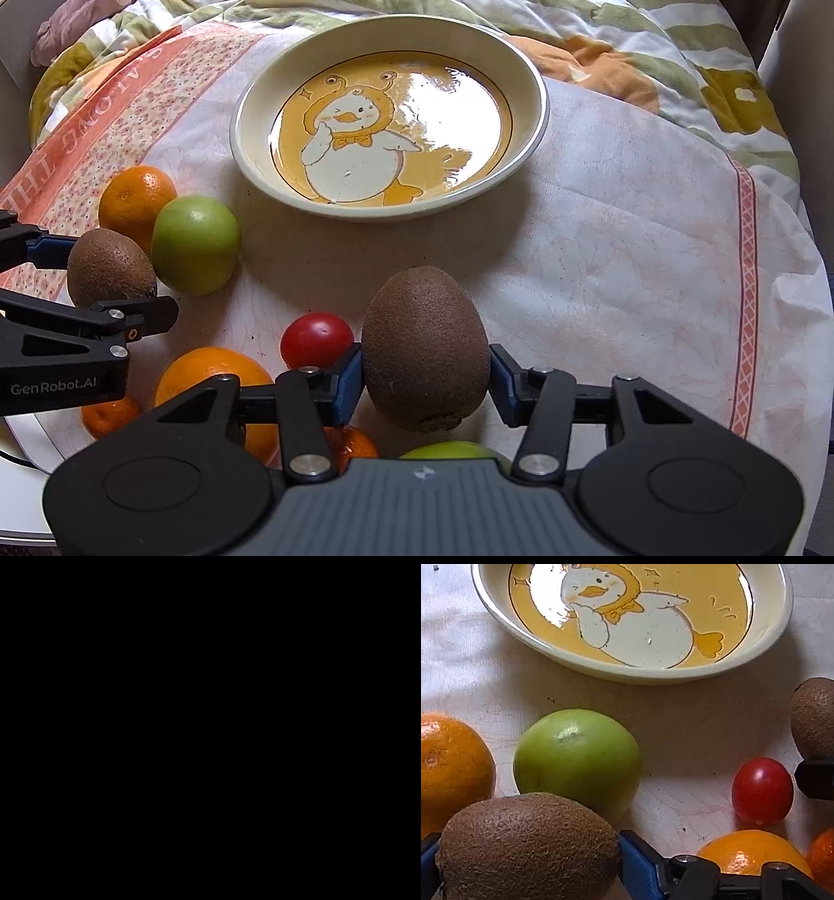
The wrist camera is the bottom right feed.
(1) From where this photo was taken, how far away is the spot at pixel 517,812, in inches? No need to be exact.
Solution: approx. 5 in
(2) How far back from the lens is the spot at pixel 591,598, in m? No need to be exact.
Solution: approx. 0.26 m
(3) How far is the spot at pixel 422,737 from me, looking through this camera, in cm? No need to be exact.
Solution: approx. 16 cm
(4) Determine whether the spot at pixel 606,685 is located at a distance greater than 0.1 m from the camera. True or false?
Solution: true
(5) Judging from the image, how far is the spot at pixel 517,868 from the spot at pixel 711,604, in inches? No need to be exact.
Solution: approx. 8 in
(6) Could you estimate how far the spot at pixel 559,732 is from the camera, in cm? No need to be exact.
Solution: approx. 17 cm
